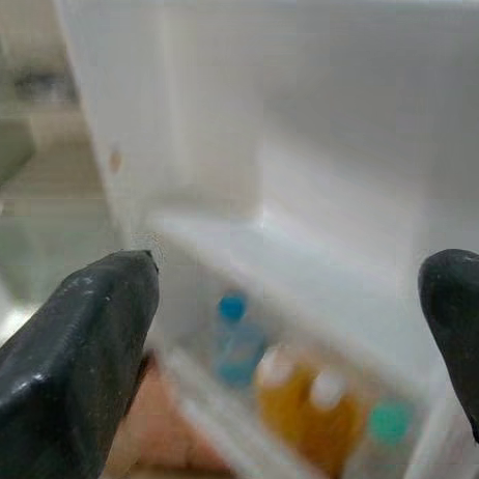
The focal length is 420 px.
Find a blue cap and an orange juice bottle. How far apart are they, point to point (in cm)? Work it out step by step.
Blue cap: pixel (232, 305), depth ≈ 47.9 cm
Orange juice bottle: pixel (333, 414), depth ≈ 42.5 cm
Difference across the image ≈ 14.8 cm
Depth difference = 47.9 - 42.5 = 5.4 cm
Total distance = sqrt(difference across the image^2 + depth difference^2) = sqrt(14.8^2 + 5.4^2) = 15.8 cm
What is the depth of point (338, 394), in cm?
41.8
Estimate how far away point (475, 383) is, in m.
0.081
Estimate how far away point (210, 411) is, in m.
0.561
